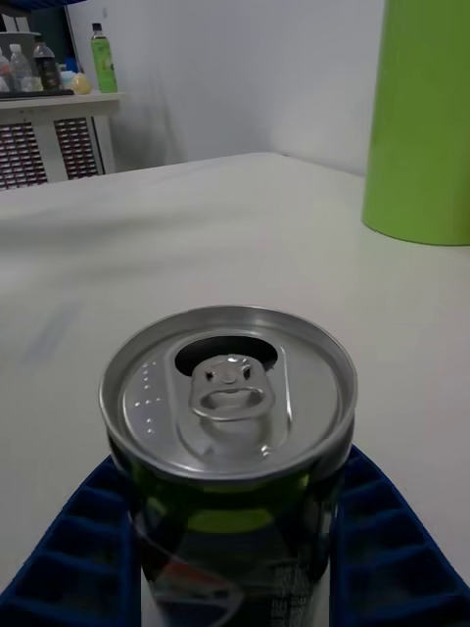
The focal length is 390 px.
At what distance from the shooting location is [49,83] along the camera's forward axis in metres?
1.352

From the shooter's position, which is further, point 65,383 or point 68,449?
point 65,383

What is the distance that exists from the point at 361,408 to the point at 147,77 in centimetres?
164.6

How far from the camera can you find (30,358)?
10.11 inches

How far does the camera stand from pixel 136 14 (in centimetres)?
138.3

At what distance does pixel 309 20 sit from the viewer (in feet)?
2.108

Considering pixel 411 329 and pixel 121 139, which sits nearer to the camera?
pixel 411 329

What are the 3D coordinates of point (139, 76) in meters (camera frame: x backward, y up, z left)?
(-1.555, 0.978, 0.373)

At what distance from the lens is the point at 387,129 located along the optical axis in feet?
1.202

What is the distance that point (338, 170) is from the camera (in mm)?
667

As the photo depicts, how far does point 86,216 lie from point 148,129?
132.0cm

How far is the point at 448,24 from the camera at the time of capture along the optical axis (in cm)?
29.1

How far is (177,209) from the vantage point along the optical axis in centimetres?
52.4

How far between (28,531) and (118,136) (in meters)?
2.385

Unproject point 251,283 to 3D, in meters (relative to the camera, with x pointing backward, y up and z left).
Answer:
(-0.330, 0.028, -0.017)

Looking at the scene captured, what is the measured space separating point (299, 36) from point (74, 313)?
2.183ft

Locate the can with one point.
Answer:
(230, 441)

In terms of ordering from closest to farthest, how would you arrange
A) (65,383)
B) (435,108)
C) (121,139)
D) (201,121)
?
(65,383) → (435,108) → (201,121) → (121,139)
